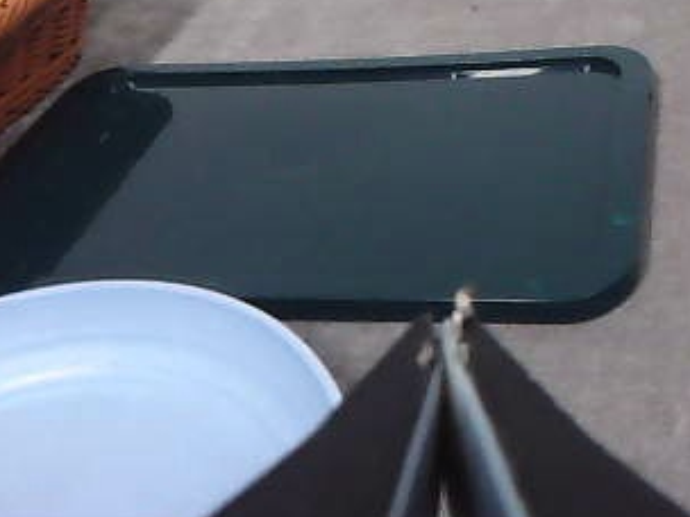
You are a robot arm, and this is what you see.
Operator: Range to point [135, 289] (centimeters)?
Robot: 32.7
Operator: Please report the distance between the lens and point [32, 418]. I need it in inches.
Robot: 13.1
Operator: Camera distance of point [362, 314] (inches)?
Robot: 13.1
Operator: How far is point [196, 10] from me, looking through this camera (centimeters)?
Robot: 56.0
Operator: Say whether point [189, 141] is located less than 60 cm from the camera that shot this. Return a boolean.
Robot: true
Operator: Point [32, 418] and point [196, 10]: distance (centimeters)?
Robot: 29.3
